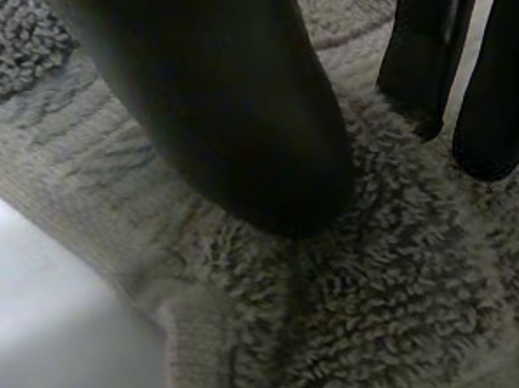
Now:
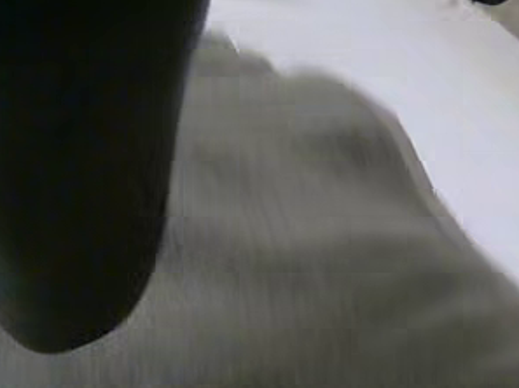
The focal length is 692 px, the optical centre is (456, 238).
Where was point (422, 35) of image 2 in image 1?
out of view
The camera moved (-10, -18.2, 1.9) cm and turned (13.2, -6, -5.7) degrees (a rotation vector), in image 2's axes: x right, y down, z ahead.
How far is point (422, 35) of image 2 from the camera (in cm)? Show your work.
Same point in image 1: out of view, so can't triangulate
Depth ≈ 57.9 cm
